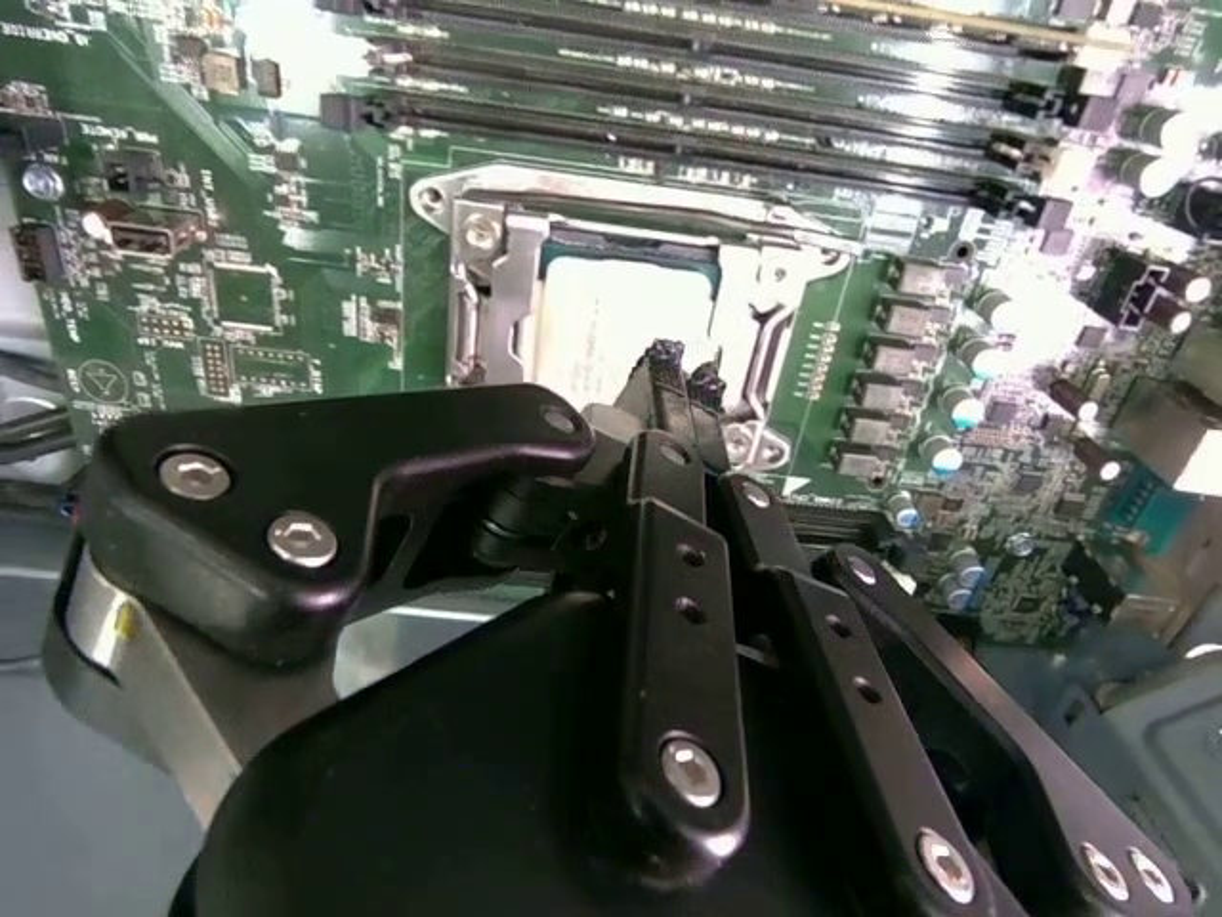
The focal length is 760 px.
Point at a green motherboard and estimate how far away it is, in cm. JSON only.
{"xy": [930, 224], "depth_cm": 17.7}
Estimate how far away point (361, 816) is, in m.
0.06
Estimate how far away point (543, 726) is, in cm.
7.0
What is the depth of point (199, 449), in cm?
7.5
